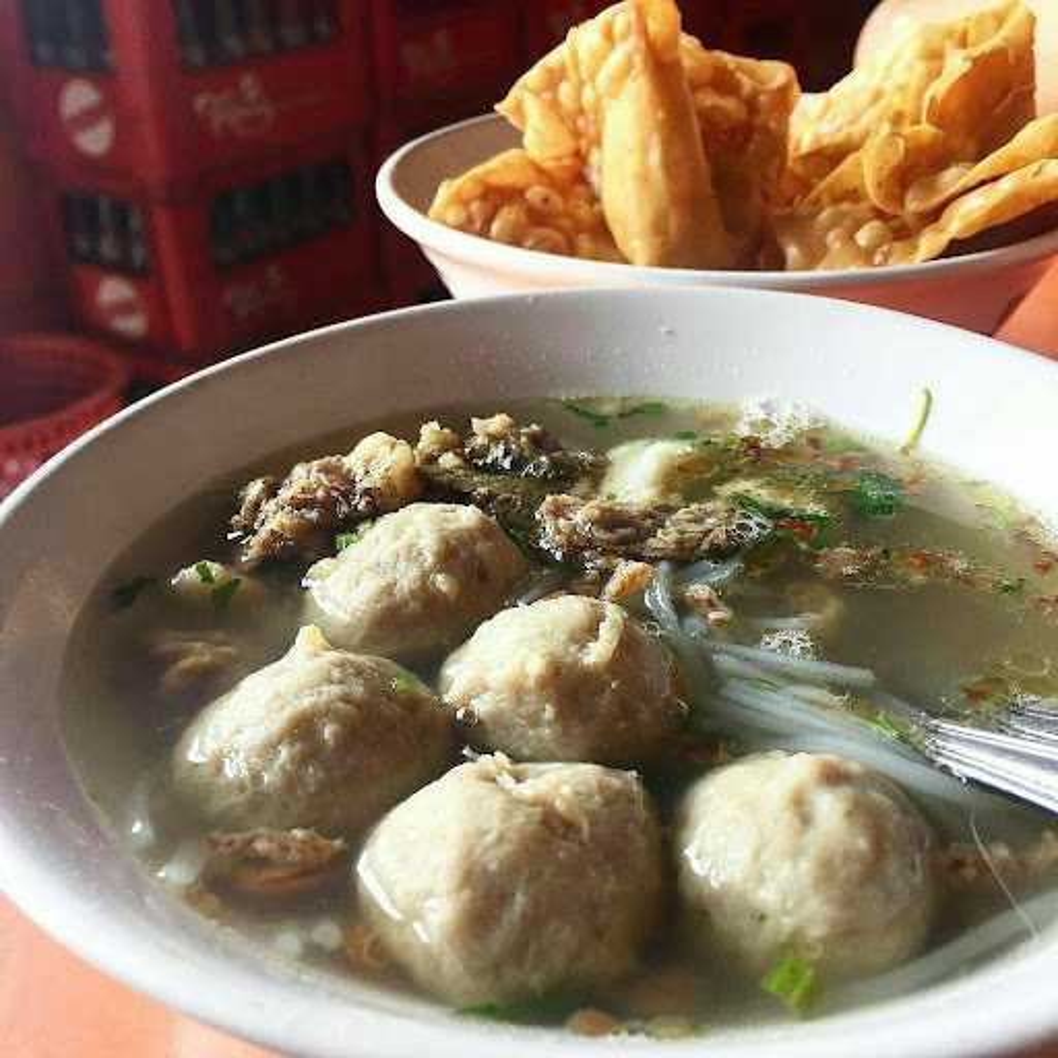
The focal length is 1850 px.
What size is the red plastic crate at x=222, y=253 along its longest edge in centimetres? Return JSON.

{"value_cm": 43}

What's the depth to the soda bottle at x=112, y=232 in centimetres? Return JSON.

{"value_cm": 251}

